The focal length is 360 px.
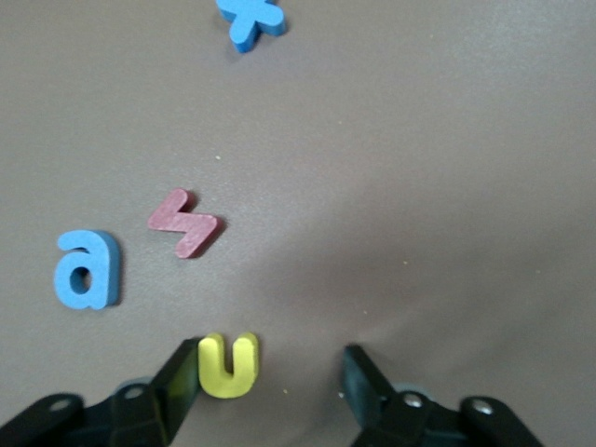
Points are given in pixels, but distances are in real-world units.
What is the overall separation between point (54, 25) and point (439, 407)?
0.22 m

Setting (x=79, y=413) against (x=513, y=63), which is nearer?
(x=79, y=413)

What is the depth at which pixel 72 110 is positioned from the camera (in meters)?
0.16

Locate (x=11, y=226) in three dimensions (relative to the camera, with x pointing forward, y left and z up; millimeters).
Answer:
(162, 131, -1)

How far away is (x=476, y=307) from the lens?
0.15 metres

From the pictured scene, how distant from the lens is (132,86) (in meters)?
0.16

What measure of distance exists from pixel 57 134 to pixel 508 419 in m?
0.20

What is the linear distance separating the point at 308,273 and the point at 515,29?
0.14 meters

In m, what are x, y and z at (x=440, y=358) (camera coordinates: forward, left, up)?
(0.147, -0.057, -0.055)

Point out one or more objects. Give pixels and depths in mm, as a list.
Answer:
- red zigzag foam letter [184,223]: 149 mm

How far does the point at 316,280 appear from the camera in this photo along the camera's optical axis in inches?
5.99

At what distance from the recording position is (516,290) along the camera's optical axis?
146 mm

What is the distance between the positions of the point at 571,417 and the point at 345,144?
0.466 ft

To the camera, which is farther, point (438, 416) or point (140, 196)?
point (140, 196)

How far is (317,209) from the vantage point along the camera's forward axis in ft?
0.50

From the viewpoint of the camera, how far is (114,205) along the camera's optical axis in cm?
16.0

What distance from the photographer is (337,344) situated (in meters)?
0.15

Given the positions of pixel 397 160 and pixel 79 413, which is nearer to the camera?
pixel 79 413
